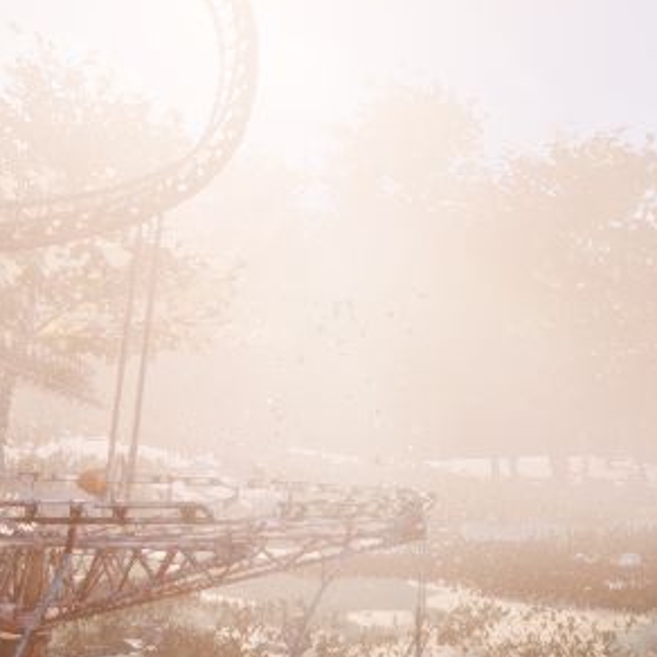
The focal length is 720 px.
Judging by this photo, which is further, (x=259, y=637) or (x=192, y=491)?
(x=192, y=491)

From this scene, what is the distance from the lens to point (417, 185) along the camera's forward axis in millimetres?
74320

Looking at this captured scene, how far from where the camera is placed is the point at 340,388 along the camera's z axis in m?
71.8

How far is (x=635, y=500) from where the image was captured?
80.9 metres

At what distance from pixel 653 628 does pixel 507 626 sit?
3633 mm

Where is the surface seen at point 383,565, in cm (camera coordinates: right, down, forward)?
(195, 802, 2755)

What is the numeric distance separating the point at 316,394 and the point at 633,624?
171ft

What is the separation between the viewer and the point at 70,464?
47.6 meters

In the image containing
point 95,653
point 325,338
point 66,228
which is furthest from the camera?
point 325,338

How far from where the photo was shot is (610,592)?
77.7 feet

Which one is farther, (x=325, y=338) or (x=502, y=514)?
(x=325, y=338)

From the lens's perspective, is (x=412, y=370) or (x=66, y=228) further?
(x=412, y=370)

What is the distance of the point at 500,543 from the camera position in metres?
38.6

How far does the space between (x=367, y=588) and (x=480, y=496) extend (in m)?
35.7

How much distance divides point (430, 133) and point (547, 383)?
26788 millimetres

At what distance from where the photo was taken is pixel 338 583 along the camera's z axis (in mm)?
26162

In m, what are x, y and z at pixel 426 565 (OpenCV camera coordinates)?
(3.50, 8.10, 27.83)

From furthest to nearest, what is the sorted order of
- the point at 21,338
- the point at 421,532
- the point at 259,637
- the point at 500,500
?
the point at 500,500
the point at 21,338
the point at 259,637
the point at 421,532

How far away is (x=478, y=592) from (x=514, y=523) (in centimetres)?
3122

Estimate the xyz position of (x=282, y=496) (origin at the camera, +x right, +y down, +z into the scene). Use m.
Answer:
(-2.91, 10.04, 48.44)

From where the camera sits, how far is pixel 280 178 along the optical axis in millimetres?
65020

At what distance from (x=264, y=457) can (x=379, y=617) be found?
142ft

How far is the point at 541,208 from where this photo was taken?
72606mm
